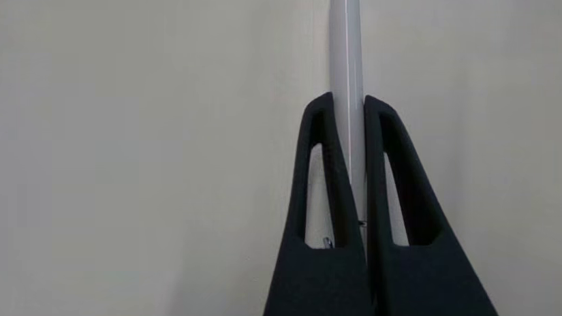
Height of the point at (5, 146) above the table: 0.0 cm
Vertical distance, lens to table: 13.2 cm
